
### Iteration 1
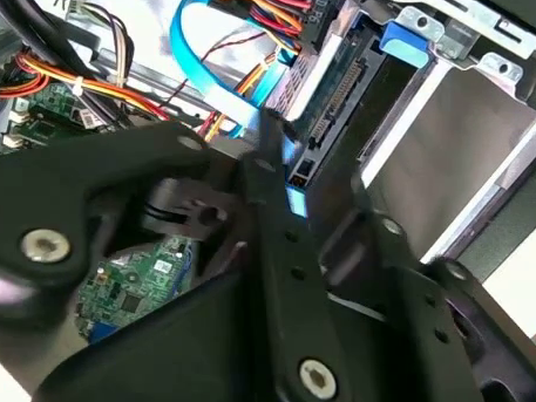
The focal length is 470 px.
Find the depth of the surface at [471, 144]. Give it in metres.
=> Around 0.226 meters.
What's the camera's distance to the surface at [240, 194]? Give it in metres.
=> Around 0.110 meters.
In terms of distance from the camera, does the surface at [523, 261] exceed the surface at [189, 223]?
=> Yes.
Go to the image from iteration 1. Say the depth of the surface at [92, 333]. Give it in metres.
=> Around 0.432 meters.

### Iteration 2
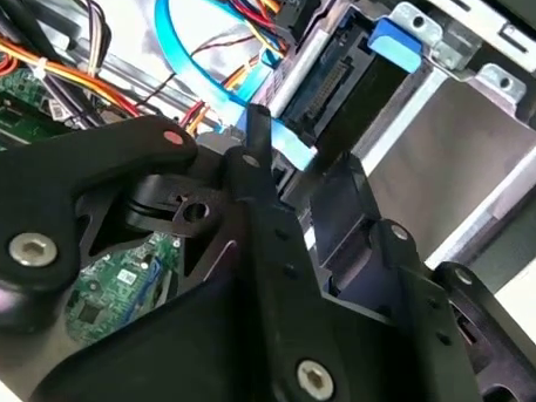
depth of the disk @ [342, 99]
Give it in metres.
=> Around 0.156 meters.
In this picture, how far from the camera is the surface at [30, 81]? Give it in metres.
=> Around 0.293 meters.

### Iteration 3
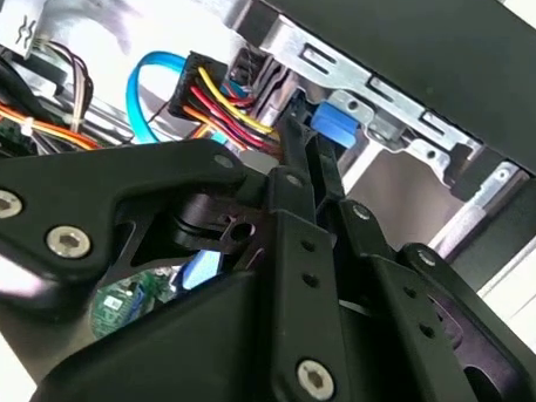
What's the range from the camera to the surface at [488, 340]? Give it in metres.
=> Around 0.101 meters.
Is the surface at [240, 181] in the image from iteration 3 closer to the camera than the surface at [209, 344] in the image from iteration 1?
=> No.
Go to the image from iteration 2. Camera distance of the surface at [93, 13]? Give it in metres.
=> Around 0.237 meters.
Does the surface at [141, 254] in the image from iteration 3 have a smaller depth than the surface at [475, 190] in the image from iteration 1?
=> Yes.
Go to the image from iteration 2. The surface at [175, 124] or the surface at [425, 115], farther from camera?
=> The surface at [425, 115].
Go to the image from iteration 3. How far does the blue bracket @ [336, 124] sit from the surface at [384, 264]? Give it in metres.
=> Around 0.071 meters.
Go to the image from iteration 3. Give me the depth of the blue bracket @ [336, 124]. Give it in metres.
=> Around 0.161 meters.
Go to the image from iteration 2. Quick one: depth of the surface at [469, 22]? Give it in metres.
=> Around 0.128 meters.
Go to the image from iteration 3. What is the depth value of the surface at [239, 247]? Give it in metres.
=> Around 0.113 meters.
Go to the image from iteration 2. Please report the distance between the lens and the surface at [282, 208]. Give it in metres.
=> Around 0.100 meters.
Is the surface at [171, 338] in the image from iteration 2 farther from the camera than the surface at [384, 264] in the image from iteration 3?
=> No.
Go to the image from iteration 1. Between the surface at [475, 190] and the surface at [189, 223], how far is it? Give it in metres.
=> Around 0.133 meters.
